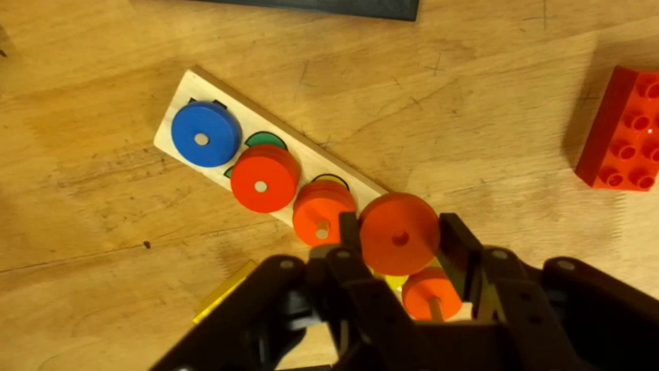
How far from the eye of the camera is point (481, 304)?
122mm

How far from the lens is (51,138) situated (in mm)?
239

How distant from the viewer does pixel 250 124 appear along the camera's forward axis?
0.215 metres

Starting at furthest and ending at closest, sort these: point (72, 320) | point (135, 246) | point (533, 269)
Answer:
point (72, 320) > point (135, 246) > point (533, 269)

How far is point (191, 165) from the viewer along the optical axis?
0.757 feet

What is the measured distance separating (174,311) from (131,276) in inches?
1.72

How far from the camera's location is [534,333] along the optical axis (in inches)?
3.24

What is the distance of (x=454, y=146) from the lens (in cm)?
22.4

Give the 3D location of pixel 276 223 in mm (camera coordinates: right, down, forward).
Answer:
(-38, 25, 258)

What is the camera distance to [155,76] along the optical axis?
21.6 centimetres

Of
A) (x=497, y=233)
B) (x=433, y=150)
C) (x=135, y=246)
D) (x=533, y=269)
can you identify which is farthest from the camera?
(x=135, y=246)

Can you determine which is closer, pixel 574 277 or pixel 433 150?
pixel 574 277

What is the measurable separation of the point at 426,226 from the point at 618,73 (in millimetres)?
137

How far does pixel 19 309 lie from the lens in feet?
1.031

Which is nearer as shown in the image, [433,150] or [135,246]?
[433,150]

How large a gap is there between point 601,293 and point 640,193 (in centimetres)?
17.0

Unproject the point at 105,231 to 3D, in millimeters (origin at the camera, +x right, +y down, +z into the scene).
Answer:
(-162, 31, 270)

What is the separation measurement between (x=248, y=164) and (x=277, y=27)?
0.074 meters

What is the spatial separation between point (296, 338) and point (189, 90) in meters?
0.149

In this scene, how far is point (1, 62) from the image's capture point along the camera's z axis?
0.218 m

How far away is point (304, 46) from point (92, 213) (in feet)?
0.619

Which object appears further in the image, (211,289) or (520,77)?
(211,289)

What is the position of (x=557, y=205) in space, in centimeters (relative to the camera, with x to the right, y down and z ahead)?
(14.2, 1.1, 23.8)
